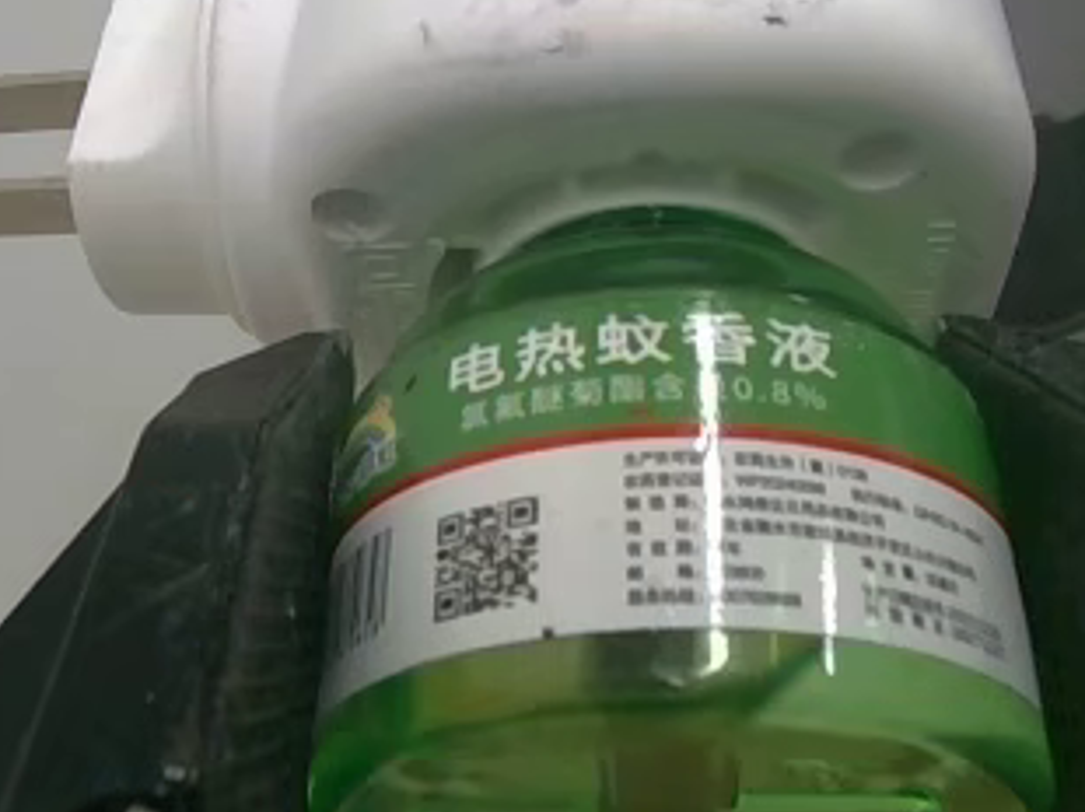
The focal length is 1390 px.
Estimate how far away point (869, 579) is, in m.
0.067
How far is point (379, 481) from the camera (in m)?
0.076
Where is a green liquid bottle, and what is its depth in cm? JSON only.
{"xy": [680, 656], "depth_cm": 6.3}
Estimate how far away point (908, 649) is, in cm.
6.6
